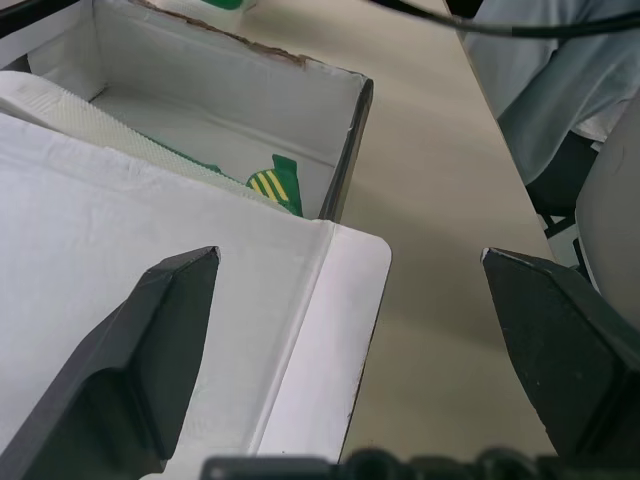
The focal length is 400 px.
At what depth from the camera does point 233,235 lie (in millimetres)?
125

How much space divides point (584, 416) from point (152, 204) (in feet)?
0.402

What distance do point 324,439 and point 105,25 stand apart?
0.241 m

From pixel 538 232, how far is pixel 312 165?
0.155 meters

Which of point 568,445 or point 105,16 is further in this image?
point 105,16

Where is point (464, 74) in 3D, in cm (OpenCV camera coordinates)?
(14.3, -16.7, 38.9)

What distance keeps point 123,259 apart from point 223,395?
50mm

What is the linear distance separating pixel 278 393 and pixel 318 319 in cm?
2.3

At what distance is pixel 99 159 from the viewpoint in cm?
12.7

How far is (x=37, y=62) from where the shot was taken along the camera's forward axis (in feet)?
0.631

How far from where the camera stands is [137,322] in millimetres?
65

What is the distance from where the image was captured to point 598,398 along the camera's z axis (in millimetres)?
63

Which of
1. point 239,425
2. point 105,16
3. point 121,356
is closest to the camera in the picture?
point 121,356

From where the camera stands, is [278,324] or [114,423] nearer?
[114,423]

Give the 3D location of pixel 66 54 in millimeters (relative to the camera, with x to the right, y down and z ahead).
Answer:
(-135, -100, 207)

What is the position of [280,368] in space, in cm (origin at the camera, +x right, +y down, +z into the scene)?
(-1.1, 3.5, 10.8)

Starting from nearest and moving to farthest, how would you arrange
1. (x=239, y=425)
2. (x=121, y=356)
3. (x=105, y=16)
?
(x=121, y=356) → (x=239, y=425) → (x=105, y=16)

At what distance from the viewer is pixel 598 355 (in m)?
0.063

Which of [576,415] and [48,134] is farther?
[48,134]

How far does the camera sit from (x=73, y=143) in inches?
5.00

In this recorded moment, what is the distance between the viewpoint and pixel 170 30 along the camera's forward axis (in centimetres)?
21.1

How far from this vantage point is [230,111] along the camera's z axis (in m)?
0.234

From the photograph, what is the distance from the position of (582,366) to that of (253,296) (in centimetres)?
8.2
